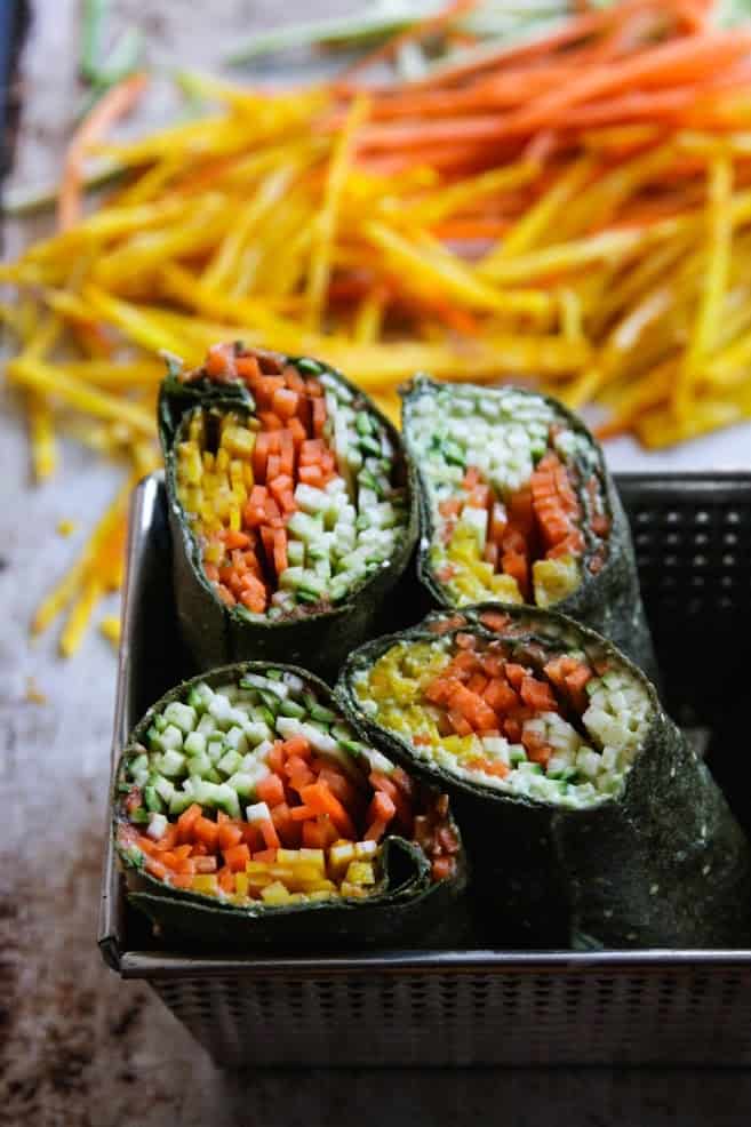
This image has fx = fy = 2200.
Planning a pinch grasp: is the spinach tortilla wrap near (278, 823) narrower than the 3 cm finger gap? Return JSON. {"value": false}
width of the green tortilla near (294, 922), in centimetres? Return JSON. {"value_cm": 6.5}
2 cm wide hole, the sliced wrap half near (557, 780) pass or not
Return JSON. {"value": false}
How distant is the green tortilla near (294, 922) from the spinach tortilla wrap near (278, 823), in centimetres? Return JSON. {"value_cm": 1.9}
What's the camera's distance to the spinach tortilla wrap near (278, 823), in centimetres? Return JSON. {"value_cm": 39.1}
